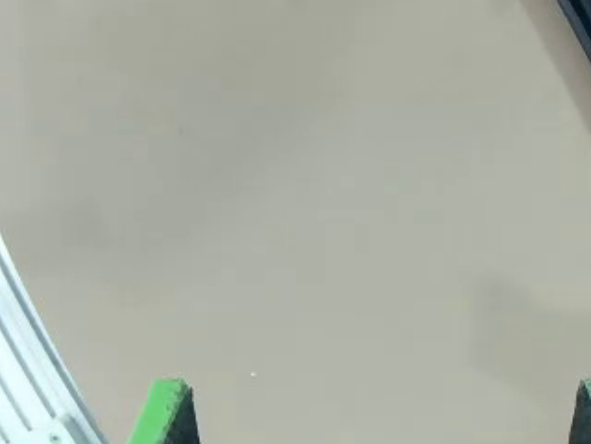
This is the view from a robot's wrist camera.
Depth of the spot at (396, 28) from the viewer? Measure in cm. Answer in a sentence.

The distance between the lens and the spot at (396, 28) is 31.7 cm.

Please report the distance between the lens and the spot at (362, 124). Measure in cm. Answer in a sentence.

Measured from the camera, the spot at (362, 124) is 32.3 cm away.

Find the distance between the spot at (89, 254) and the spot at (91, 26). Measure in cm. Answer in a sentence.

The segment joining the spot at (89, 254) and the spot at (91, 26) has a length of 12.1 cm.

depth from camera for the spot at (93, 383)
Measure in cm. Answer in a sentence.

From the viewpoint of this photo, the spot at (93, 383) is 35.5 cm away.

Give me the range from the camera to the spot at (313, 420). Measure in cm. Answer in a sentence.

The image puts the spot at (313, 420) at a depth of 33.8 cm.

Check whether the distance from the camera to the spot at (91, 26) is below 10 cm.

no

